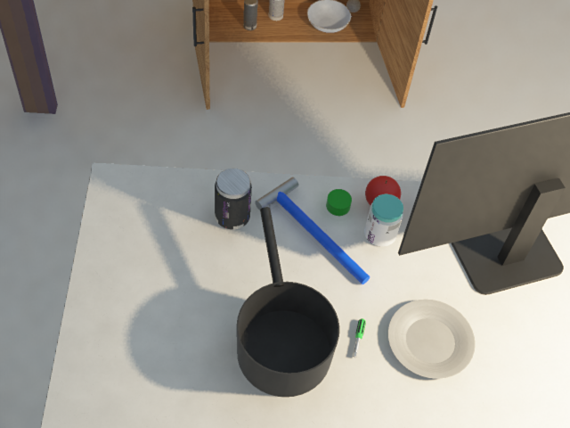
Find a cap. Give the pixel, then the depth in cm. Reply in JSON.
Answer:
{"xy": [338, 202], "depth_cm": 188.7}

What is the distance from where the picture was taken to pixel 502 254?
71.90 inches

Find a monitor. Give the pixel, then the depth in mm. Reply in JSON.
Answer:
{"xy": [495, 199], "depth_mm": 1636}

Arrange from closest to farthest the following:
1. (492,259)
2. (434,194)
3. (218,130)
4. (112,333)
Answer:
1. (434,194)
2. (112,333)
3. (492,259)
4. (218,130)

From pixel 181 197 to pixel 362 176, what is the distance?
1.137 m

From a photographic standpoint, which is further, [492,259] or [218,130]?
[218,130]

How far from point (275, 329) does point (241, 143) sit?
1.344 m

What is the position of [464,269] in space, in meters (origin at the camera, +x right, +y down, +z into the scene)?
(0.397, 0.123, 1.837)

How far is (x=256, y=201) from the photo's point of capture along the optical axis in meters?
1.887

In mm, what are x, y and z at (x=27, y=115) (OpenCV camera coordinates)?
(-923, -352, 2972)

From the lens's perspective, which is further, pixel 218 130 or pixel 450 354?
pixel 218 130

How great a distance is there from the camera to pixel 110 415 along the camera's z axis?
159.6 cm

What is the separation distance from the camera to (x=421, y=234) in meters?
1.656

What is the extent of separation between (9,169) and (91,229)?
1.132 metres

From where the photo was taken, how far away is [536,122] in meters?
1.457

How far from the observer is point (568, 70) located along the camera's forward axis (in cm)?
328.6

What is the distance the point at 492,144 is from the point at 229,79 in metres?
1.807

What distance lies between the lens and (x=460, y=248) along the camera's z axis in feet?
6.103

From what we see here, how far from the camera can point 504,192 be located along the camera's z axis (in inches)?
63.95
